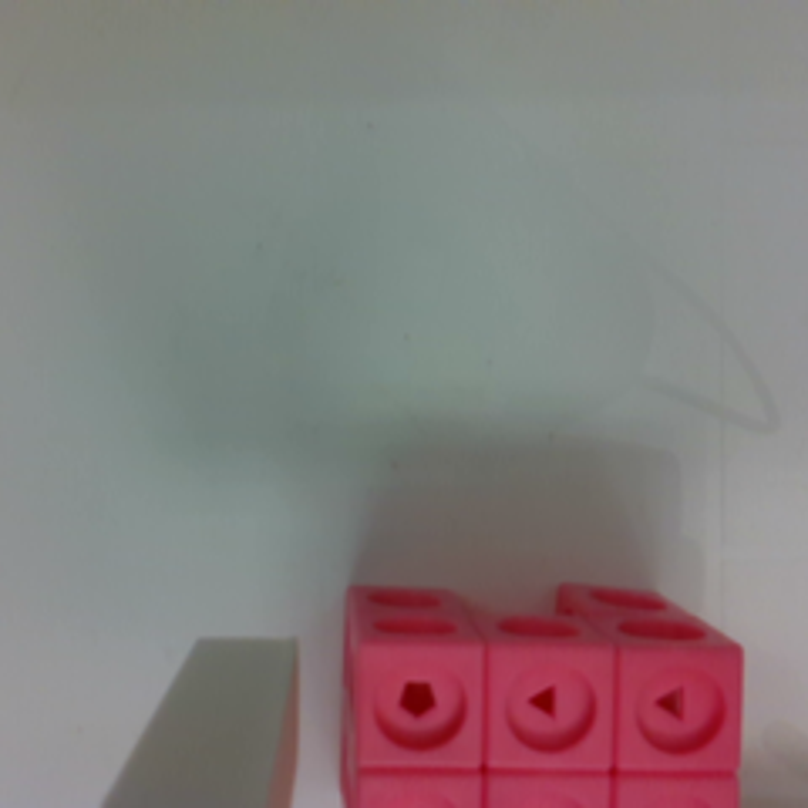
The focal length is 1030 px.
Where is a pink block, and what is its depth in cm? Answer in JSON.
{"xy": [550, 664], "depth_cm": 15.7}
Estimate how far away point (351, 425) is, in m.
0.188
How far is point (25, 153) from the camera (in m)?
0.183
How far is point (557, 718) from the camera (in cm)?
15.8
